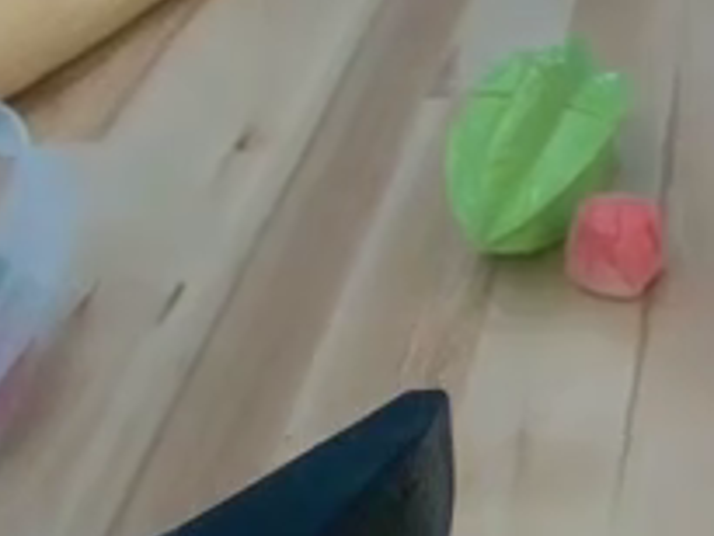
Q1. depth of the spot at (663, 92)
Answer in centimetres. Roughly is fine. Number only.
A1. 39

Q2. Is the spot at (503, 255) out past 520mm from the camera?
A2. no

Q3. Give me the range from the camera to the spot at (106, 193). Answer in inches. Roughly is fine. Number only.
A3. 16

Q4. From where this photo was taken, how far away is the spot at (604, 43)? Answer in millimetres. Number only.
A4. 423

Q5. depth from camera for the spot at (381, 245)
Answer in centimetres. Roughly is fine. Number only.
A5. 36

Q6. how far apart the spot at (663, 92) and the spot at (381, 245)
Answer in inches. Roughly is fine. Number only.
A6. 5

